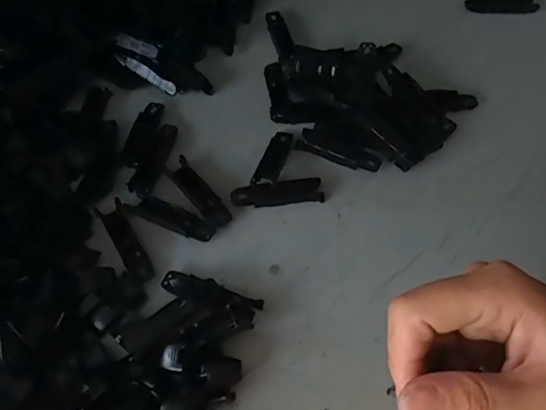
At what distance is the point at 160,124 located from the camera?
0.38 meters

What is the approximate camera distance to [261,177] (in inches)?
13.43

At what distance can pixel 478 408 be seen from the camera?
6.71 inches

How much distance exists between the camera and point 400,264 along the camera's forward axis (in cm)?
32.2

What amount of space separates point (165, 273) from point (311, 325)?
0.10 metres

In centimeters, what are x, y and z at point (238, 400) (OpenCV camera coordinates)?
(-1.9, 11.0, 27.4)

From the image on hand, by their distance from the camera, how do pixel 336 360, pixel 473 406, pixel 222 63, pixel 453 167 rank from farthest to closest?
pixel 222 63 → pixel 453 167 → pixel 336 360 → pixel 473 406

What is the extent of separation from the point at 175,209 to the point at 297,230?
85 millimetres

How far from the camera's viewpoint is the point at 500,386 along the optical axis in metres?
0.17

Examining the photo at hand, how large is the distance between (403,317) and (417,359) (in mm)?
16

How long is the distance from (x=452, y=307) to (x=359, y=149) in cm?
19.6

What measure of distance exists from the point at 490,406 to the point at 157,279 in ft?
0.68

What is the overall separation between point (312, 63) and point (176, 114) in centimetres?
11.8

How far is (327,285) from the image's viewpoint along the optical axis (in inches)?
12.40

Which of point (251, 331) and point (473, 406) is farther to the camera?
point (251, 331)

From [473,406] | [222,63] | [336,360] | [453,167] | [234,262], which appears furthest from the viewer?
[222,63]

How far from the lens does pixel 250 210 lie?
0.34 m

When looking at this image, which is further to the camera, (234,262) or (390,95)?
(390,95)

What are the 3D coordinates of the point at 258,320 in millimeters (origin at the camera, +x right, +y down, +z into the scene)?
(-9, 71, 299)

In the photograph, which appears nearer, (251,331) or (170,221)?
(251,331)

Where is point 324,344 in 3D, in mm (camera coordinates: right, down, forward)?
(31, 84, 294)

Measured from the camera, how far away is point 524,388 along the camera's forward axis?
0.17 meters

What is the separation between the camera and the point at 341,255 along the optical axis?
0.33 m
